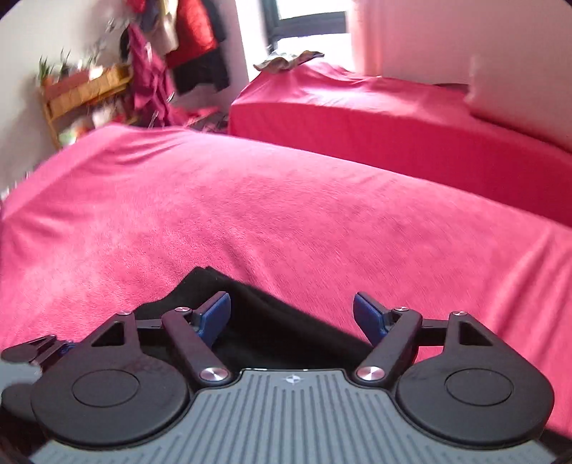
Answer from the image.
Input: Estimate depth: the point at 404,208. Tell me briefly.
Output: Roughly 13.6 in.
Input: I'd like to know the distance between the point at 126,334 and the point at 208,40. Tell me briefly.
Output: Close to 82.1 in.
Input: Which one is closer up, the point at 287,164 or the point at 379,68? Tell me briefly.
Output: It looks like the point at 287,164 is nearer.
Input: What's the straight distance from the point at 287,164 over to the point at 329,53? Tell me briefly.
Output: Around 56.5 in, point to point.
